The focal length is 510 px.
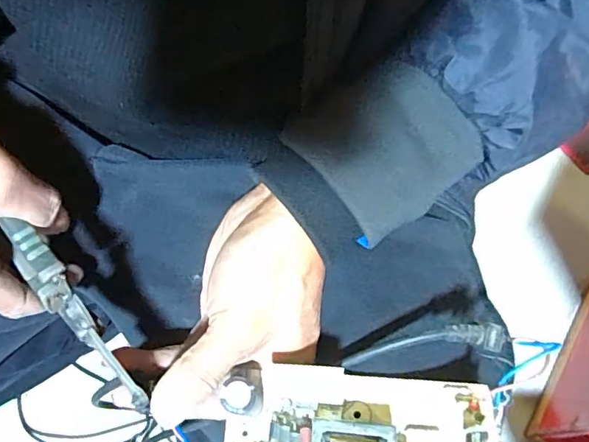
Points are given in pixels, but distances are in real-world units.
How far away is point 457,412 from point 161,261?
0.196m

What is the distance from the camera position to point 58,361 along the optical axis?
0.474 metres

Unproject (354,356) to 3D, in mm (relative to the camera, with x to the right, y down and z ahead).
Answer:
(29, 70, 263)

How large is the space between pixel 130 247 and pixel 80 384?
17.21 inches

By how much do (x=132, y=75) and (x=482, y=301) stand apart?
0.819ft

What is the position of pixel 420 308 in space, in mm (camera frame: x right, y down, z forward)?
(67, 50, 295)

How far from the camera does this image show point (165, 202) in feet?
1.050

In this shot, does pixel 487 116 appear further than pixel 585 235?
No

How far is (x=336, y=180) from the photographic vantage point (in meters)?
0.259

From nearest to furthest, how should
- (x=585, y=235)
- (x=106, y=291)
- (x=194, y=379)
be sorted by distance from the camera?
(x=194, y=379)
(x=106, y=291)
(x=585, y=235)

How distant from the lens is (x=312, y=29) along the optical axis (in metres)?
0.244

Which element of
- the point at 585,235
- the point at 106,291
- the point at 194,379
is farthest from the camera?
the point at 585,235

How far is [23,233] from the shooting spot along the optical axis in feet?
0.804

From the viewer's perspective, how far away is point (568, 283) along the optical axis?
0.865 meters

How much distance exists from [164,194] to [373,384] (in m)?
0.169

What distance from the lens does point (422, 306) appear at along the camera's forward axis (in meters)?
0.296

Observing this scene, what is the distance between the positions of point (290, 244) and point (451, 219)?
0.144 meters

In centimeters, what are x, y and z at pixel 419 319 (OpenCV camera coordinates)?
(6.6, 5.5, 29.1)

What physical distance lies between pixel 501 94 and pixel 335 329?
13.8 centimetres

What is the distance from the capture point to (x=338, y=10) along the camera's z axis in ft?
0.759

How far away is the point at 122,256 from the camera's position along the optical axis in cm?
33.6

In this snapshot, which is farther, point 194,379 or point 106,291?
point 106,291
